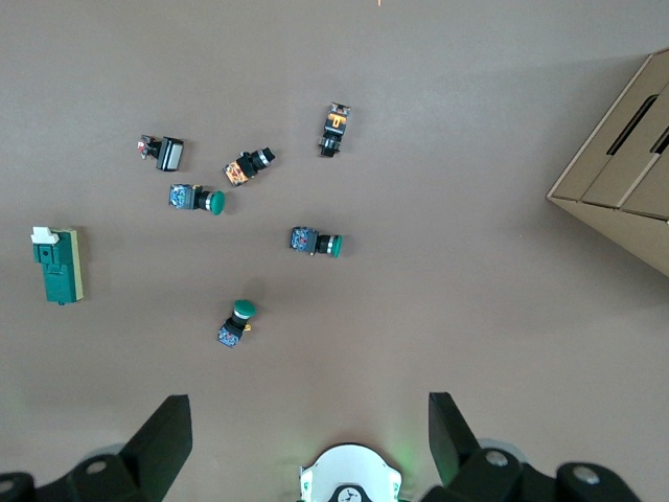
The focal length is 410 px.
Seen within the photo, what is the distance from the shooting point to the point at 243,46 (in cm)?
59.8

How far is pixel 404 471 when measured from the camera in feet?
2.49

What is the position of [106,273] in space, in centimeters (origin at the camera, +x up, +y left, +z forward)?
(-3.6, 39.6, 68.9)

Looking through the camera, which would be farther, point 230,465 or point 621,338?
point 230,465

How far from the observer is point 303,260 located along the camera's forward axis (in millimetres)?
671

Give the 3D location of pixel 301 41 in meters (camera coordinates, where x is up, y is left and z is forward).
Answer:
(0.312, 0.052, 0.593)

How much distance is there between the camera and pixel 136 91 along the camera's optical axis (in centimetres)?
61.8

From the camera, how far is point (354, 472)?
2.312 ft

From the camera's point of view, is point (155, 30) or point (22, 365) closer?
point (155, 30)

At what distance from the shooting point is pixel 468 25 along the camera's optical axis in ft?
1.91

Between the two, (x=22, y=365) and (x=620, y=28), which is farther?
(x=22, y=365)

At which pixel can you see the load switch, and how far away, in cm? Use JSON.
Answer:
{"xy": [58, 265], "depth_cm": 64.6}

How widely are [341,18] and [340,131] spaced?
0.538 feet

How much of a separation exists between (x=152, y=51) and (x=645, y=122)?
688mm

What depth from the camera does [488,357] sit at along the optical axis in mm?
699

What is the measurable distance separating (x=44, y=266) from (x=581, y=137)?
0.87 m

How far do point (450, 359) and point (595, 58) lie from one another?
516 millimetres

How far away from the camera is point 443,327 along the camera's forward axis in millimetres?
689
